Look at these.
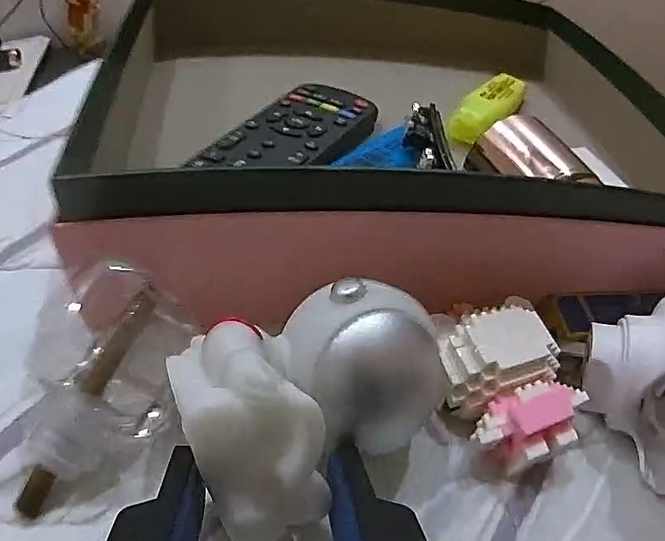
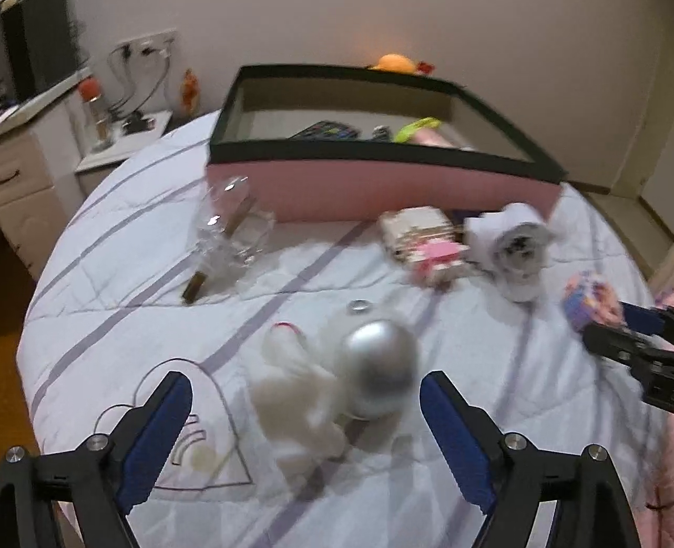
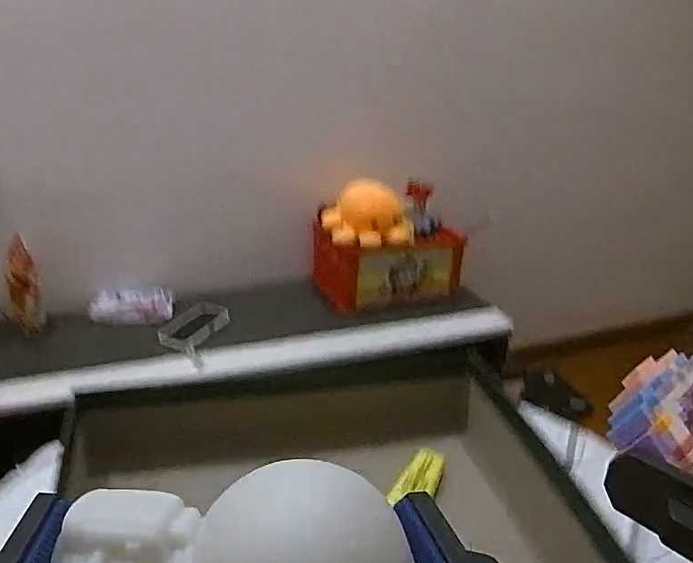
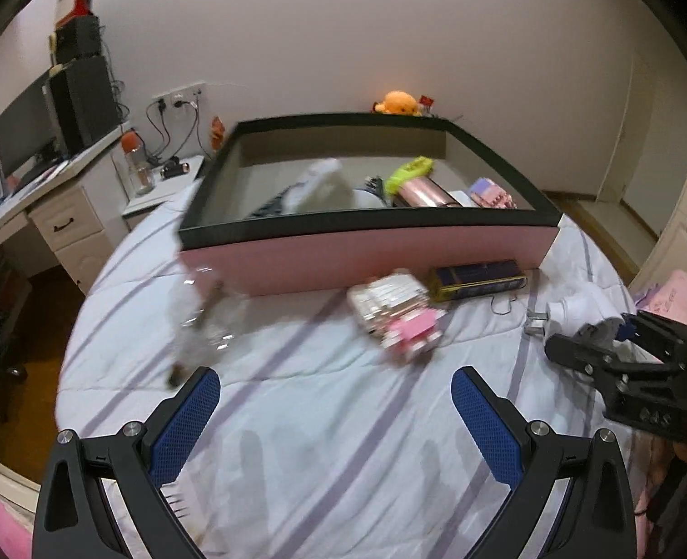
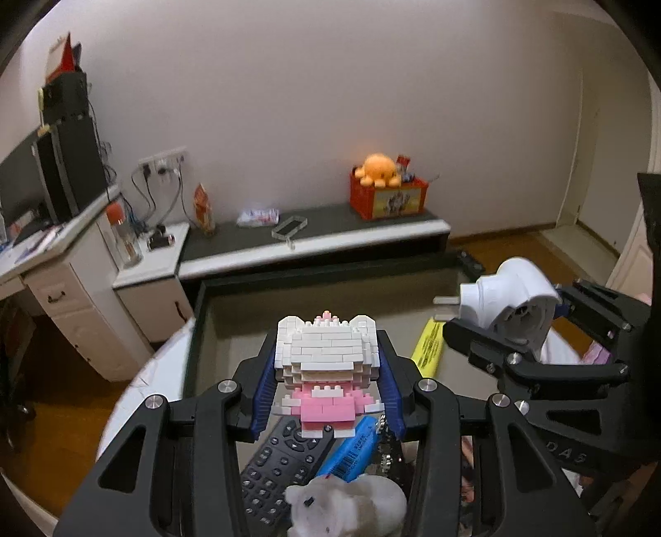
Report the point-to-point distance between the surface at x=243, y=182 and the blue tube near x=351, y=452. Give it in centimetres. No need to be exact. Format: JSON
{"answer_cm": 111}
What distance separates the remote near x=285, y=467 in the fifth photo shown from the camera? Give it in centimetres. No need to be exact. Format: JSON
{"answer_cm": 13}
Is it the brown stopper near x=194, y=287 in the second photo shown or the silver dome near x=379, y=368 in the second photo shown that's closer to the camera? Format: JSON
{"answer": "silver dome"}
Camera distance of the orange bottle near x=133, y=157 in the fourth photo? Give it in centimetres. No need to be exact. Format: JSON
{"answer_cm": 74}
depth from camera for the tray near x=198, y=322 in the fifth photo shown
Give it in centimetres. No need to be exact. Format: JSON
{"answer_cm": 20}
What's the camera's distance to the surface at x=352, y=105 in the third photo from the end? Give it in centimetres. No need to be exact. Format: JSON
{"answer_cm": 131}
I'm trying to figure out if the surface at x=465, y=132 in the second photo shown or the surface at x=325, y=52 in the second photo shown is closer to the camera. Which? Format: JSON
{"answer": "surface at x=465, y=132 in the second photo shown"}
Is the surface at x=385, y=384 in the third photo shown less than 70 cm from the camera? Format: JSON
{"answer": true}
